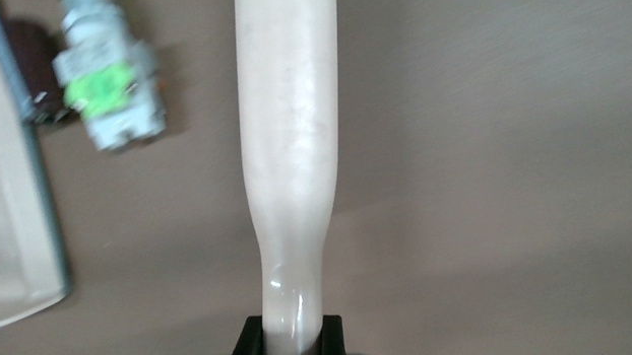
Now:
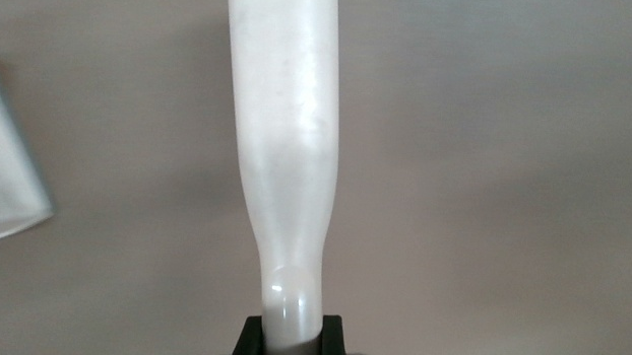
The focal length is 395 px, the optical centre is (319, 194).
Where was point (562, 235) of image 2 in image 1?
out of view
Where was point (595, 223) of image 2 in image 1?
out of view
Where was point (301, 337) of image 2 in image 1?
moved
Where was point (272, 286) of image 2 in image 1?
moved
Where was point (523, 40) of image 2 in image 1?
out of view
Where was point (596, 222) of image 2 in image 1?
out of view
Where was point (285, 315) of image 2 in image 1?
moved
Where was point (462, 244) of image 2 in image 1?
out of view
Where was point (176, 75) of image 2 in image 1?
hidden
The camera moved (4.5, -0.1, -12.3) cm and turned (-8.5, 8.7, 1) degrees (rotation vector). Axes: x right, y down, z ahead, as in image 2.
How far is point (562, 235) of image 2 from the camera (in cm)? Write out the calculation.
Match in image 1: out of view, so can't triangulate
Depth ≈ 34.1 cm
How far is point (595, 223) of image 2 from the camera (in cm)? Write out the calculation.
Match in image 1: out of view, so can't triangulate
Depth ≈ 33.8 cm
